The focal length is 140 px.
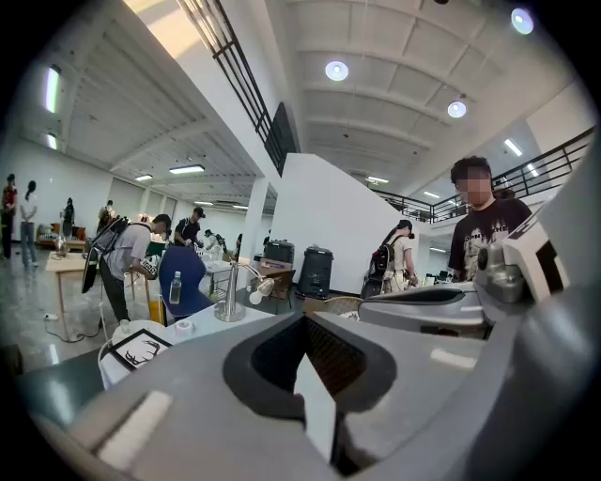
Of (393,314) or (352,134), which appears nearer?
(393,314)

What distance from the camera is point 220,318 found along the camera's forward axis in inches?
20.13

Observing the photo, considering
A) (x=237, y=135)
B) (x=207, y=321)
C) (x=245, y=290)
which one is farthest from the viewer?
(x=245, y=290)

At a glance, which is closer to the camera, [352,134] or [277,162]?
[277,162]

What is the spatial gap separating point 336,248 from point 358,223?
82.7cm

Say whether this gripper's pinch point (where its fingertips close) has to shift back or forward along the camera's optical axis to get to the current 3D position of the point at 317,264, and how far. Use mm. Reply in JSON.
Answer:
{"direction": "forward", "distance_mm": 2545}

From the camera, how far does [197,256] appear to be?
113.9 centimetres

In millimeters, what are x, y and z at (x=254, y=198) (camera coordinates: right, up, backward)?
(-955, 869, -2709)

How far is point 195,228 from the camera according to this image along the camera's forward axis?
7.581 ft

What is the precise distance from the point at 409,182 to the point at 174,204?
10255 mm

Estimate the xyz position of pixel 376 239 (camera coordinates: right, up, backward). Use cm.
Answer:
(183.2, 6.7, -325.0)

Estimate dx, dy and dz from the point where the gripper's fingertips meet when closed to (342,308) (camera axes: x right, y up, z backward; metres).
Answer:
(0.283, -0.425, -0.829)

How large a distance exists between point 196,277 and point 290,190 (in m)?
3.020

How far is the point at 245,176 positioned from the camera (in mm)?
3248

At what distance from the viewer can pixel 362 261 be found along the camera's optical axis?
322.9cm

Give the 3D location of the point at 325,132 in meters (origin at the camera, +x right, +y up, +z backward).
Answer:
(0.900, 4.115, -4.546)

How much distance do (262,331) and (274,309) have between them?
7.053 ft

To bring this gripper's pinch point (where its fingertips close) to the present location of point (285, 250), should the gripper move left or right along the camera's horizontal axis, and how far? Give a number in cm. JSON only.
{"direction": "left", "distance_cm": 31.4}

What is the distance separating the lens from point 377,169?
5762 mm

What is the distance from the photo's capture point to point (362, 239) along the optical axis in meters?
3.274

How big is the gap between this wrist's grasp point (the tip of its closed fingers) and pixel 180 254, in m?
1.381

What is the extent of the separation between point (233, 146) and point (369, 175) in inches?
247.07

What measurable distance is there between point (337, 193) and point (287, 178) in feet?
4.457

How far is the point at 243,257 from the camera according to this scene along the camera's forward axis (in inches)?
102.27

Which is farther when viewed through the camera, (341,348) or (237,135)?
(237,135)

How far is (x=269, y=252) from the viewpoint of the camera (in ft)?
9.092

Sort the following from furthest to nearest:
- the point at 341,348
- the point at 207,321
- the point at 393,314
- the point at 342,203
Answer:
the point at 342,203 > the point at 207,321 > the point at 393,314 > the point at 341,348
